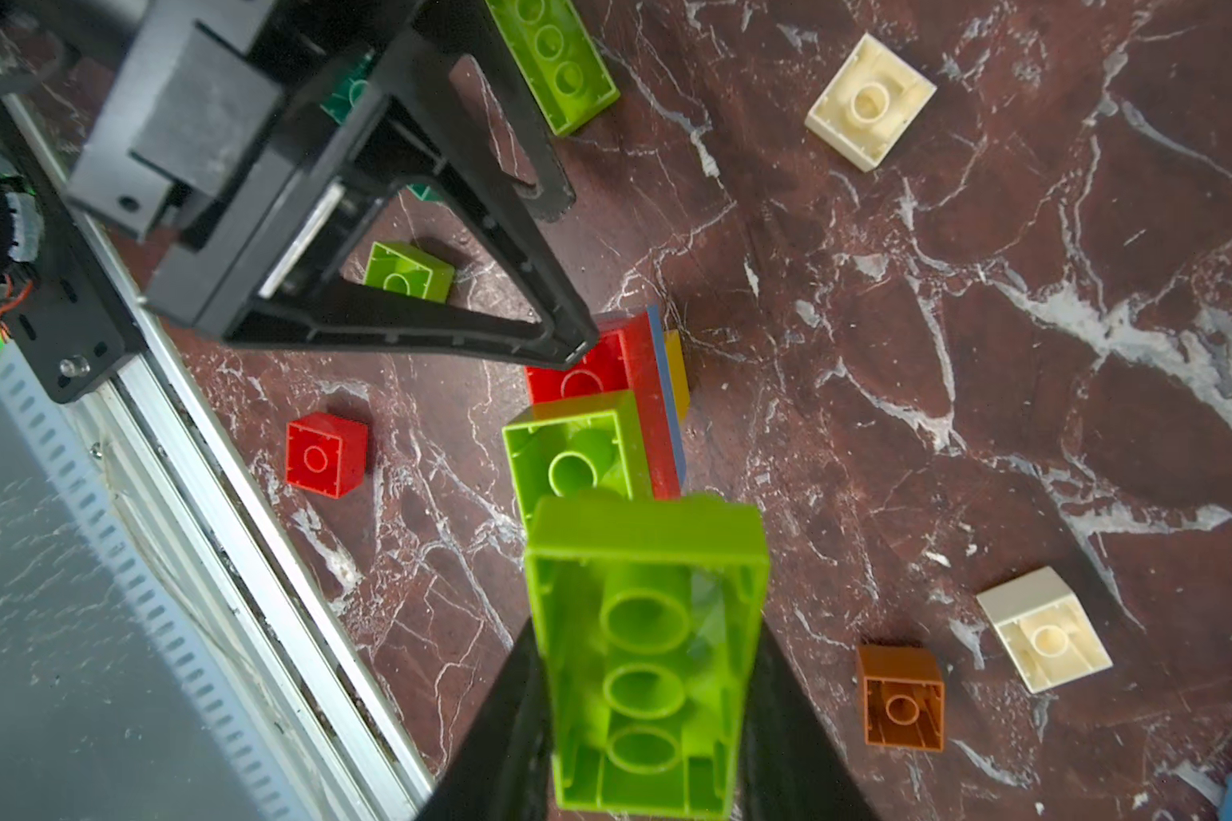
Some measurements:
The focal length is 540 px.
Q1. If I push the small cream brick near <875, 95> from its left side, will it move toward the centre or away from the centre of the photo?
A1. away from the centre

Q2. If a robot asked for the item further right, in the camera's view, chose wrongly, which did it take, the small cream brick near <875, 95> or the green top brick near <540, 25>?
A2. the green top brick

